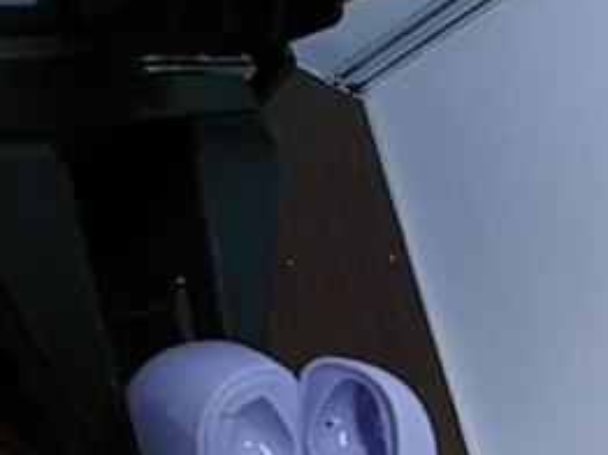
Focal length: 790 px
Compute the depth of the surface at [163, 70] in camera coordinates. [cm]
14.3cm
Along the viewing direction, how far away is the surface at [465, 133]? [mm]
806mm
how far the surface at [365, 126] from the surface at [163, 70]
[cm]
71.5cm
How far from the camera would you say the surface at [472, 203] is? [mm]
783mm
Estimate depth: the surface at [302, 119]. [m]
0.751m
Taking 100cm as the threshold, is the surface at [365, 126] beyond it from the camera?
no
